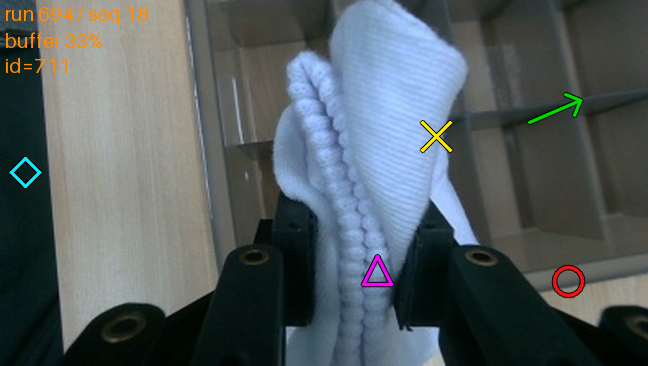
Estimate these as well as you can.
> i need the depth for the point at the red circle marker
5.8 inches
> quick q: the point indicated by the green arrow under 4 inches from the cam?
No
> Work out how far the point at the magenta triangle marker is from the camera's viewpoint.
3.3 inches
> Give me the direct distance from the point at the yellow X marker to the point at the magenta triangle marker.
1.3 inches
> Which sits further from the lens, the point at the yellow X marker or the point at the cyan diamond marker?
The point at the cyan diamond marker
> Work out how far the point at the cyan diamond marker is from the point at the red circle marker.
13.5 inches
